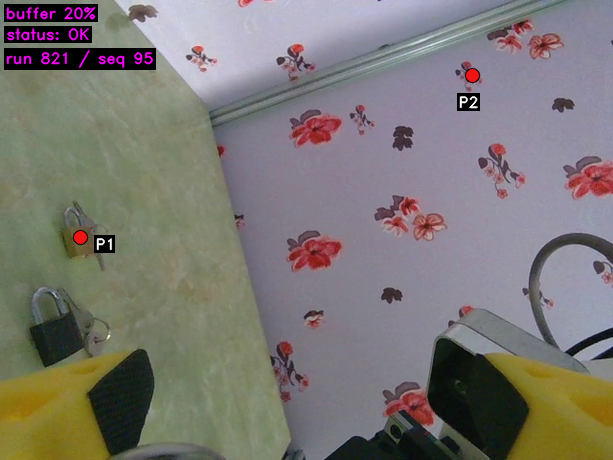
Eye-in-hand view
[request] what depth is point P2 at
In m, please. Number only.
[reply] 0.807
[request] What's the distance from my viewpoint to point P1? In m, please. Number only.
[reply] 0.307
